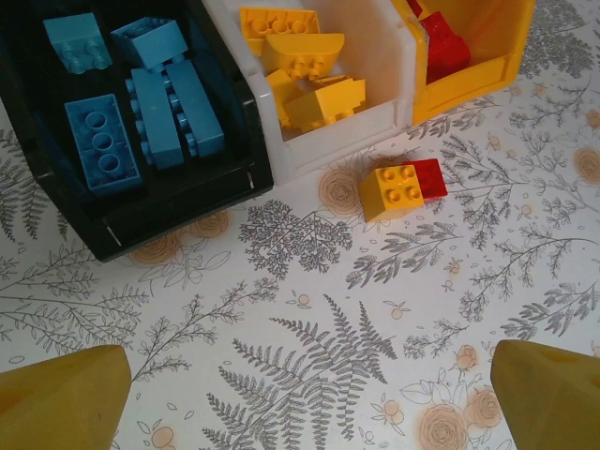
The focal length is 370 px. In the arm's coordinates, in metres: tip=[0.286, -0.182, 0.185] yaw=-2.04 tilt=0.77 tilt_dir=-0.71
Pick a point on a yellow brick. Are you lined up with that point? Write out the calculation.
Yellow brick: pixel (390, 191)
Spot straight below the gripper: (256, 344)
Error right in the image ≈ 0.089 m
Error up in the image ≈ 0.101 m
Image right, in the arm's axes = (cos(yaw), sin(yaw)) = (cos(-2.04), sin(-2.04)) = (-0.452, -0.892)
Image up, in the arm's axes = (-sin(yaw), cos(yaw)) = (0.892, -0.452)
Move = error right · image right + error up · image up = 0.089 · (-0.452, -0.892) + 0.101 · (0.892, -0.452) = (0.050, -0.125) m
Target = tip + move = (0.286, -0.182) + (0.050, -0.125) = (0.336, -0.307) m
Length of the move = √(0.050² + (-0.125)²) = 0.135 m
Lined up (within 0.02 m)? 0.135 ≥ 0.02, so no
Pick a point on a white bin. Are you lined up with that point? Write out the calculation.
White bin: pixel (378, 53)
Spot straight below the gripper: (256, 344)
Error right in the image ≈ 0.081 m
Error up in the image ≈ 0.203 m
Image right, in the arm's axes = (cos(yaw), sin(yaw)) = (cos(-2.04), sin(-2.04)) = (-0.452, -0.892)
Image up, in the arm's axes = (-sin(yaw), cos(yaw)) = (0.892, -0.452)
Move = error right · image right + error up · image up = 0.081 · (-0.452, -0.892) + 0.203 · (0.892, -0.452) = (0.144, -0.164) m
Target = tip + move = (0.286, -0.182) + (0.144, -0.164) = (0.430, -0.346) m
Length of the move = √(0.144² + (-0.164)²) = 0.218 m
Lined up (within 0.02 m)? 0.218 ≥ 0.02, so no
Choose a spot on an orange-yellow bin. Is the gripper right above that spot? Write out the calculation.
Orange-yellow bin: pixel (492, 27)
Spot straight below the gripper: (256, 344)
Error right in the image ≈ 0.192 m
Error up in the image ≈ 0.254 m
Image right, in the arm's axes = (cos(yaw), sin(yaw)) = (cos(-2.04), sin(-2.04)) = (-0.452, -0.892)
Image up, in the arm's axes = (-sin(yaw), cos(yaw)) = (0.892, -0.452)
Move = error right · image right + error up · image up = 0.192 · (-0.452, -0.892) + 0.254 · (0.892, -0.452) = (0.140, -0.286) m
Target = tip + move = (0.286, -0.182) + (0.140, -0.286) = (0.426, -0.468) m
Length of the move = √(0.140² + (-0.286)²) = 0.318 m
Lined up (within 0.02 m)? 0.318 ≥ 0.02, so no
